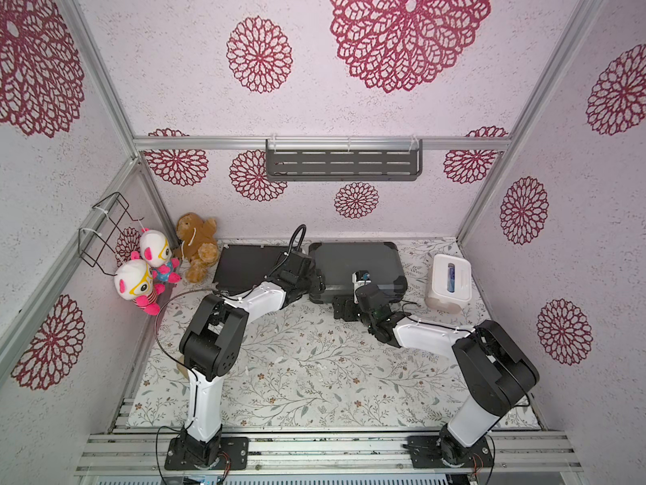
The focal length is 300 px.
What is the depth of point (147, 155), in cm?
99.1
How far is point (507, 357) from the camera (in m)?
0.51
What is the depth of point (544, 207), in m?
0.85
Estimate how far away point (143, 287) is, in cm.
88.2
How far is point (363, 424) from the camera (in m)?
0.81
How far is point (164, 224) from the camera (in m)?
1.18
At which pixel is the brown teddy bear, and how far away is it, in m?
(197, 244), 1.120 m
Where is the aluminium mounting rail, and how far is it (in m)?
(334, 451), 0.769 m
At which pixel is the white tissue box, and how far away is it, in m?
(450, 288), 1.010 m
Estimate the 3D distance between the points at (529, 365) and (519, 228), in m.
0.64
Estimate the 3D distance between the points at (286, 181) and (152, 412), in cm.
82.9
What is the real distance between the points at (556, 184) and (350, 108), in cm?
60.2
